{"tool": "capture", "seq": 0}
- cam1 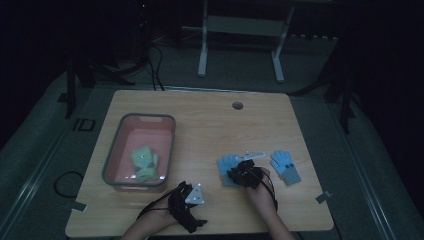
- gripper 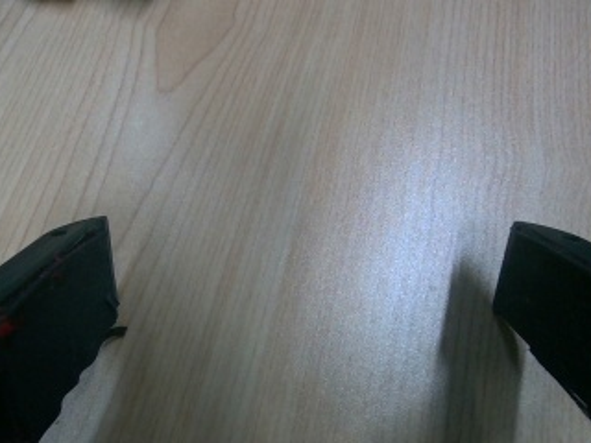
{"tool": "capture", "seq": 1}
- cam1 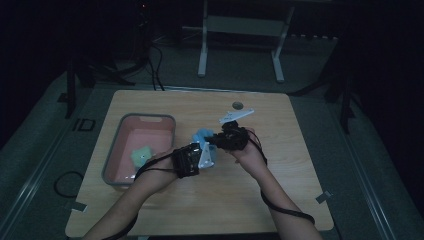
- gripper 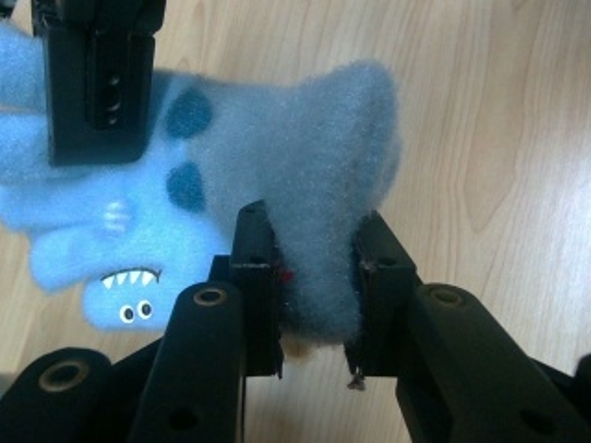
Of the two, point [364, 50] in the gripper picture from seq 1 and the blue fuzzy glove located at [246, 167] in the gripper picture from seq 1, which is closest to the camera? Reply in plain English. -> That's the blue fuzzy glove located at [246, 167] in the gripper picture from seq 1.
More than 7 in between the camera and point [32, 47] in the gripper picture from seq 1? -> no
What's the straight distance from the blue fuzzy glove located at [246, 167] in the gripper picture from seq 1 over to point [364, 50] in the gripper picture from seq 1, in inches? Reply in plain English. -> That's roughly 7.8 in.
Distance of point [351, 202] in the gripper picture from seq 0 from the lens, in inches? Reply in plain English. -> It's roughly 4.3 in from the lens.
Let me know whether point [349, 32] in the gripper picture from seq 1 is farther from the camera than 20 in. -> no
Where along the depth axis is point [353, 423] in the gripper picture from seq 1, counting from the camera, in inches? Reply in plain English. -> It's 8.2 in away.
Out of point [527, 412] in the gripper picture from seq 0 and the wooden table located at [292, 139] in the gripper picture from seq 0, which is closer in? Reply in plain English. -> Point [527, 412] in the gripper picture from seq 0 is the nearer one.
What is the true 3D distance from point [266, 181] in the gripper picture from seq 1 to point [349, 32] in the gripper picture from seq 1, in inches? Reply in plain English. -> I get 8.3 in.
